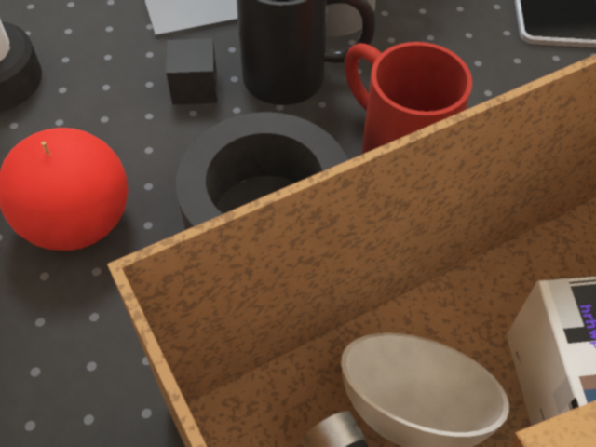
In this image, the depth of the mug at (408, 87) is roughly 53 cm.
The bowl at (422, 391) has a depth from the camera of 44 cm.
Seen from the camera, the surface at (264, 292) lies at a depth of 38 cm.
Measured from the camera, the closer of the block at (192, 71) and the surface at (381, 322) is the surface at (381, 322).
When the surface at (195, 386) and the surface at (362, 180) are compared by distance to the camera, the closer is the surface at (362, 180).
distance from the bowl at (422, 391) to the block at (192, 71) is roughly 28 cm
